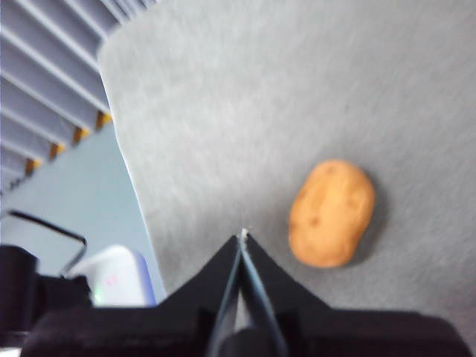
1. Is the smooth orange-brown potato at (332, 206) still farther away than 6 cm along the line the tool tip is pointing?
yes
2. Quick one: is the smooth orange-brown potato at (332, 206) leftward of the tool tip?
no
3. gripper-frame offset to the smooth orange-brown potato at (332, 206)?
right: 6.8 cm; down: 4.1 cm; forward: 11.5 cm
